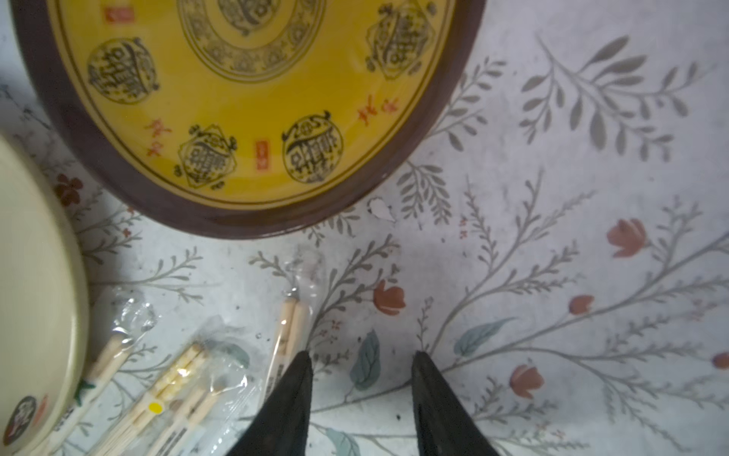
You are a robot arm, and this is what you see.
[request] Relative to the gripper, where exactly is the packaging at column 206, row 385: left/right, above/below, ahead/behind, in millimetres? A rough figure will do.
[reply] 69 left, 22 down, 7 forward
